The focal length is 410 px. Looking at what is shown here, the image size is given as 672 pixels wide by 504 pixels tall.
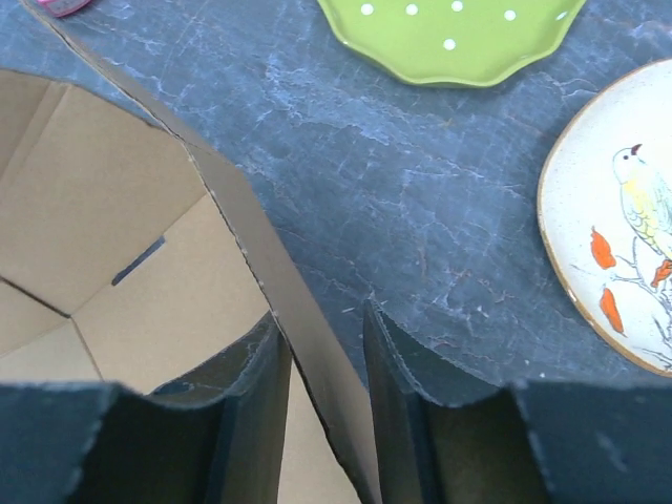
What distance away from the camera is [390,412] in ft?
0.292

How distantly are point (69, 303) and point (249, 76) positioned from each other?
18.2cm

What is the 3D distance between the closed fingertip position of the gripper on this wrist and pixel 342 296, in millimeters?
120

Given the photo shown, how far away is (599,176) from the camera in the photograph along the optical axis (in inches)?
10.55

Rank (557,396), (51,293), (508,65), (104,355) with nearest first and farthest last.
(557,396) → (51,293) → (104,355) → (508,65)

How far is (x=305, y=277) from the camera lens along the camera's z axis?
0.269 metres

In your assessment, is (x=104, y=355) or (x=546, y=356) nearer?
(x=104, y=355)

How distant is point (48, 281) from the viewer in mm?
211

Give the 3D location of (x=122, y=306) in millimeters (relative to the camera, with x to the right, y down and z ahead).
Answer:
(-123, 31, 236)

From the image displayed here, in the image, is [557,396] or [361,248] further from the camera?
[361,248]

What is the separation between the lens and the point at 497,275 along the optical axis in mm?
273

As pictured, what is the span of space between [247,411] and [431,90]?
0.263m

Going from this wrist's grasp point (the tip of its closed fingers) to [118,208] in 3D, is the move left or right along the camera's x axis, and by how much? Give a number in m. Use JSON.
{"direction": "left", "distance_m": 0.098}

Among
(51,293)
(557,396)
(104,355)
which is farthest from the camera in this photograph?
(104,355)

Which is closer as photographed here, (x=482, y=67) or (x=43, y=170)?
(x=43, y=170)

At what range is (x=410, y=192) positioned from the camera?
27.5cm

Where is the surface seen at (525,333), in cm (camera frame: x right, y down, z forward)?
(12.7, 5.3, 27.1)

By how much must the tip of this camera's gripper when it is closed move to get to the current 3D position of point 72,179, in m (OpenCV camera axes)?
(-0.104, -0.051, 0.016)

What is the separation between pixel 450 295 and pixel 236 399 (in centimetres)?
22.4

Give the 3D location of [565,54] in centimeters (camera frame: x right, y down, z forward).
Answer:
(16.3, -14.0, 28.5)

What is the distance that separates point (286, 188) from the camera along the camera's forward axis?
272 millimetres

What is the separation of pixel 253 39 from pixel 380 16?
87mm

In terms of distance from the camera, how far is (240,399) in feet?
0.223

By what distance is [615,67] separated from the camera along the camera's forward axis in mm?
286

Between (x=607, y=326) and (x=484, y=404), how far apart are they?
262mm

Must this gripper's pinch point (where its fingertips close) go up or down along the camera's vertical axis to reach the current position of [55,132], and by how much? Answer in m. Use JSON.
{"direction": "up", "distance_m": 0.064}

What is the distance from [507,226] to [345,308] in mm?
122
